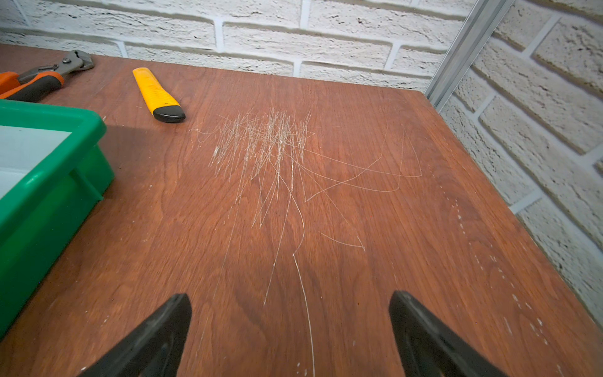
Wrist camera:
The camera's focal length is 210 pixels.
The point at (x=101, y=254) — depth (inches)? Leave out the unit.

6.5

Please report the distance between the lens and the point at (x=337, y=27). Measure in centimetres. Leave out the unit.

34.7

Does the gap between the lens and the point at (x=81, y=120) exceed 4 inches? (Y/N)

Y

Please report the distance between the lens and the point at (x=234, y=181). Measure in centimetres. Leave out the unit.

22.4

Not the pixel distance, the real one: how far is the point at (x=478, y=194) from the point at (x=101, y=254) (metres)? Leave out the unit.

0.392

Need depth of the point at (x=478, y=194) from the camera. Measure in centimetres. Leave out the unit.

25.9

